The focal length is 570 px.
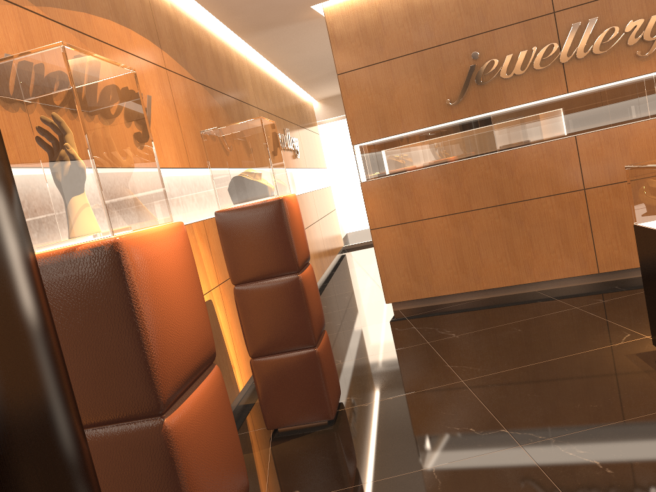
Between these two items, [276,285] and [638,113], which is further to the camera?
[638,113]

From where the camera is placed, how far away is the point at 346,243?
12.7m

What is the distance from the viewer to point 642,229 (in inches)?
135

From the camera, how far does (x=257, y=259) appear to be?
3.55 meters

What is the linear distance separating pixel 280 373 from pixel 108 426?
2.15 metres

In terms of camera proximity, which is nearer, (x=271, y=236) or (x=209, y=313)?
(x=271, y=236)

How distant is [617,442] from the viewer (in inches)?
108

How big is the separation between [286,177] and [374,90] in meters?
2.42

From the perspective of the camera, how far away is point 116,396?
149cm

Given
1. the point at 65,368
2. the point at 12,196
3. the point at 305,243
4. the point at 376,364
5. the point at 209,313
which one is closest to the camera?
the point at 12,196

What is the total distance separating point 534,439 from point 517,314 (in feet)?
7.62

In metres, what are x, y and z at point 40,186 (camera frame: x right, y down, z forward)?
(-0.74, -0.15, 1.47)

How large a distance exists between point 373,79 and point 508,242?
7.06 ft

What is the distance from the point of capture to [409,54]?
5.70m

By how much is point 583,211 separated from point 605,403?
277 cm

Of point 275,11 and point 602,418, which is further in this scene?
point 275,11

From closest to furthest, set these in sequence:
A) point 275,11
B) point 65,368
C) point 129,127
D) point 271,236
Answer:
point 65,368 < point 129,127 < point 271,236 < point 275,11

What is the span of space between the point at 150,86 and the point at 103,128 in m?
2.53

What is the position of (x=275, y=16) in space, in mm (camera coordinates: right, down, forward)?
(-542, -2376, 5895)

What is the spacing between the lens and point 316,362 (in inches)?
142

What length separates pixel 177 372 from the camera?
1576mm

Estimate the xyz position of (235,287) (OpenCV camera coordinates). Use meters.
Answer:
(-0.59, 0.26, 3.61)

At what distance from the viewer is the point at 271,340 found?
361 centimetres
